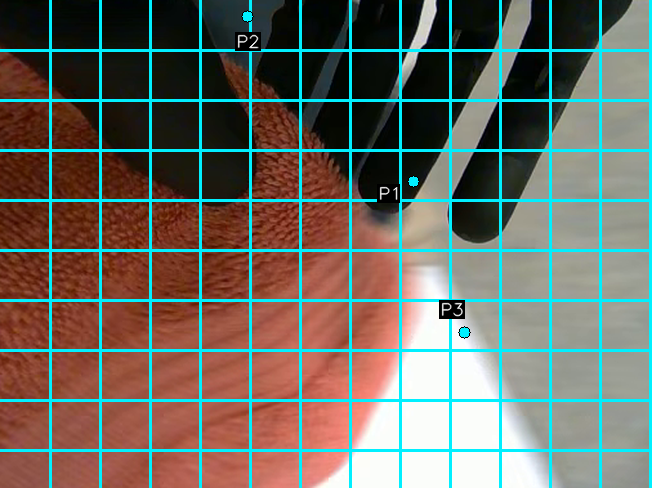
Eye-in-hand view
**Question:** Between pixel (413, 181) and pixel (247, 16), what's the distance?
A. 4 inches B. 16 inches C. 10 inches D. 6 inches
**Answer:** C

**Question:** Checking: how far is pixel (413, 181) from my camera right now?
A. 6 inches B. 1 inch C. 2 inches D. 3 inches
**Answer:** A

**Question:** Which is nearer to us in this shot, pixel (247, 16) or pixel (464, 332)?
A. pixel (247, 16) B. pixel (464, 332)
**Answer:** A

